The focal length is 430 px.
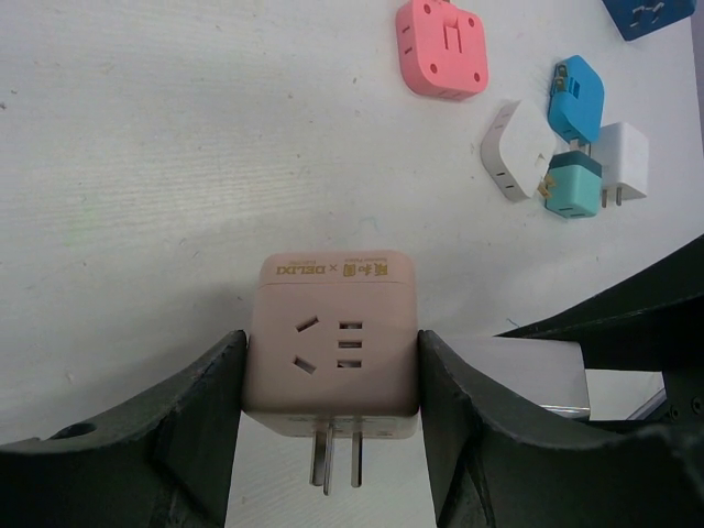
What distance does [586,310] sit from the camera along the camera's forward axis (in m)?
0.149

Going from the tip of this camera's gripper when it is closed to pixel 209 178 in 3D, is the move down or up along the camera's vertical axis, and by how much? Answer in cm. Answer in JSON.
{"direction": "up", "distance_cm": 6.5}

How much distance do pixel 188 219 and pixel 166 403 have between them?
0.118 m

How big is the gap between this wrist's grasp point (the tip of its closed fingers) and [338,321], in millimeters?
13

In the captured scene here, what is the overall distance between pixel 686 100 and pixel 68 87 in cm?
65.2

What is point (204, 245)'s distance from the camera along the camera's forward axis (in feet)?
0.631

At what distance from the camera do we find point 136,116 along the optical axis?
7.01 inches

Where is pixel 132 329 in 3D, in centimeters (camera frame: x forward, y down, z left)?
(17.5, 2.5, 9.3)

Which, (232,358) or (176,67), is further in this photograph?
(176,67)

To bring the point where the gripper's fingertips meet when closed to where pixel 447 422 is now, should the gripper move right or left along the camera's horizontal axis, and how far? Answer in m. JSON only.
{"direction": "right", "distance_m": 0.030}

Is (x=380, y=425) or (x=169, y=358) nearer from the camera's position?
(x=380, y=425)

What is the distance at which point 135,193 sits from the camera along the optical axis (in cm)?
17.7

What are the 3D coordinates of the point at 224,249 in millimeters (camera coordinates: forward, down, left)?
(198, -8, 62)

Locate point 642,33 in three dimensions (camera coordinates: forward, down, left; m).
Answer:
(0.425, -0.235, -0.285)

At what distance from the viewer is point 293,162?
0.219 meters

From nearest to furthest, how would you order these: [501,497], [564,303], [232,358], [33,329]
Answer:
[501,497]
[232,358]
[33,329]
[564,303]

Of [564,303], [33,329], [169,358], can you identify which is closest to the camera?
[33,329]

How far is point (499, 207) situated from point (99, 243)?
0.253 m

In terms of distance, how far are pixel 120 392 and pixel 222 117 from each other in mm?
128

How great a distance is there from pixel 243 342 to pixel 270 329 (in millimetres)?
11

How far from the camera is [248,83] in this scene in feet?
0.677

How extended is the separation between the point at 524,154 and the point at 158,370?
269 mm

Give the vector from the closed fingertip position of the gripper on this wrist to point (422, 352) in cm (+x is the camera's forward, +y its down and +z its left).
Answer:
(-1.3, 0.2, -2.8)

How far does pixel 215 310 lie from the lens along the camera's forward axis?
0.194m

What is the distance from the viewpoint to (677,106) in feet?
1.682

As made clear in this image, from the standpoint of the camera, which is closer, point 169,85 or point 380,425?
point 380,425

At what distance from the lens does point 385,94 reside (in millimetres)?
255
